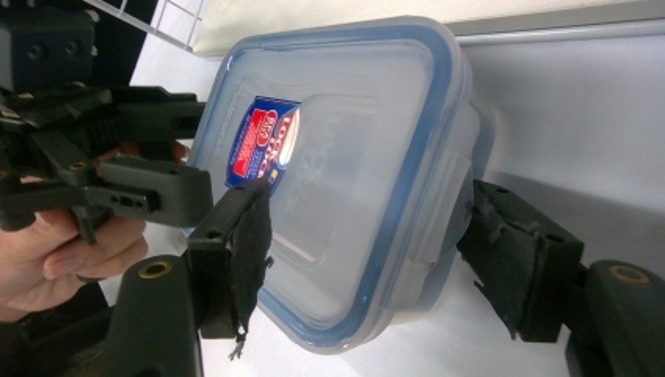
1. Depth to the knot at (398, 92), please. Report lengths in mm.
No knot in this image.
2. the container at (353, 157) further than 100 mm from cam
No.
